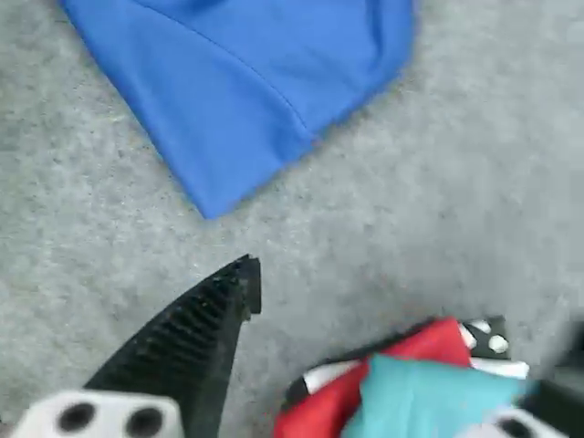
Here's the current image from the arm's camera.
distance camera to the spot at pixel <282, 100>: 206 millimetres
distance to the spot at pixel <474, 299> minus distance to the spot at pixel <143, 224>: 40 millimetres
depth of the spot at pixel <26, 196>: 214 millimetres
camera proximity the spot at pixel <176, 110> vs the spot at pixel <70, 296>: the spot at pixel <176, 110>
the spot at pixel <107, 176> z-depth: 215 millimetres
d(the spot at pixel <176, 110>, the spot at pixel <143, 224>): 65 millimetres
